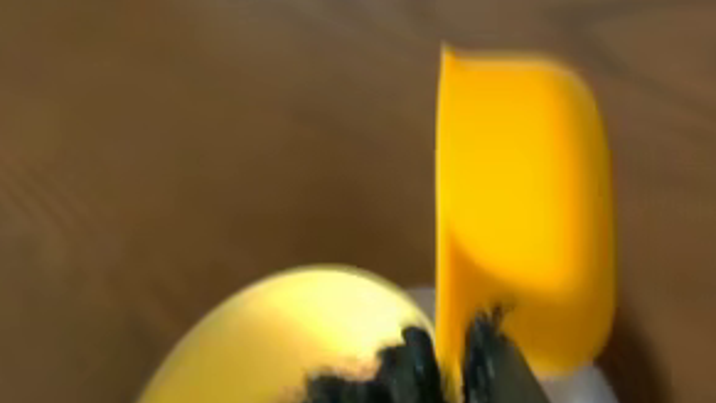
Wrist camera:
Does the point at <294, 92> or the point at <648, 8> sit farther from the camera?
The point at <294, 92>.
Estimate depth: the point at <183, 121>.
0.520 m or so.
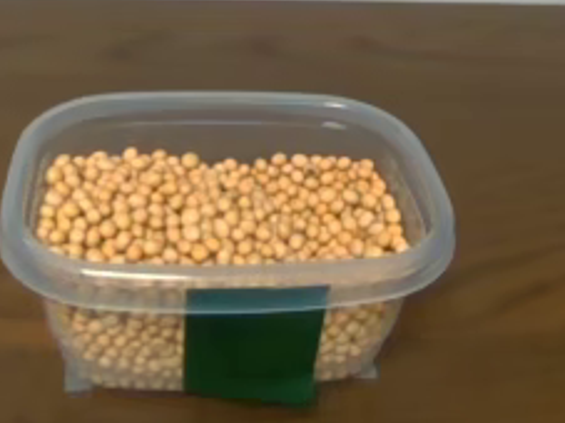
Does the point at <182, 43> or the point at <128, 128> sit farther from the camera?
The point at <182, 43>.
Estimate depth: the point at <471, 411>.
0.320 m or so.
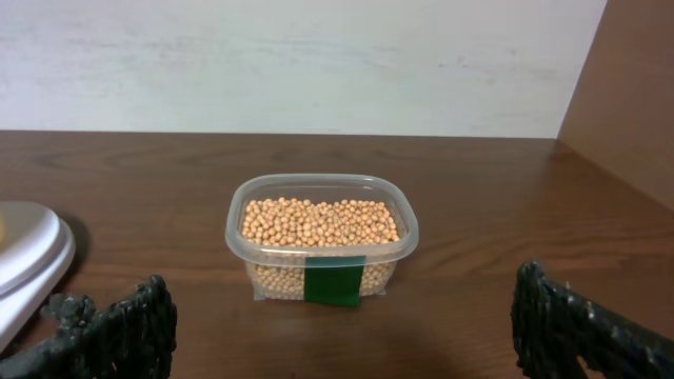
Does the point at <17, 335> or the point at <85, 35> sit farther from the camera?
The point at <85, 35>.
Estimate depth: the point at <303, 347>.
0.267 m or so.
